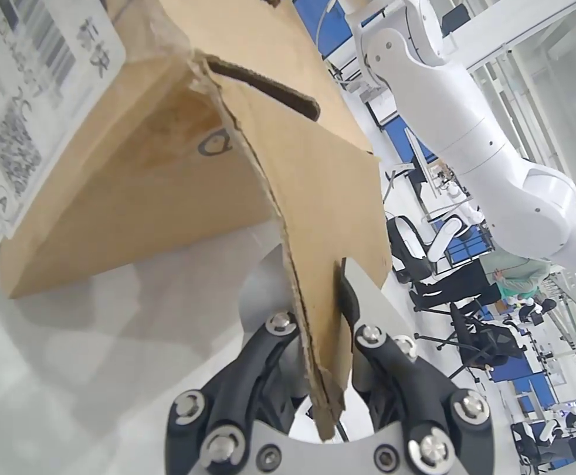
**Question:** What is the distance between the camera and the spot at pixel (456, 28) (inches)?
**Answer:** 223.1 in

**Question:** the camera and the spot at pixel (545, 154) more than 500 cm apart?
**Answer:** yes

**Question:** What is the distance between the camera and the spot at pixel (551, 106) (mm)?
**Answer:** 6074 mm

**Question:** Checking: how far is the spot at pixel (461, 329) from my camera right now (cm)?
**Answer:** 246.4 cm

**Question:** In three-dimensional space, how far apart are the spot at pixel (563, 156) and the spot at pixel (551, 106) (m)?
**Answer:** 1.290 m

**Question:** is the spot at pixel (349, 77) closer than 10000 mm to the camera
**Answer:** yes

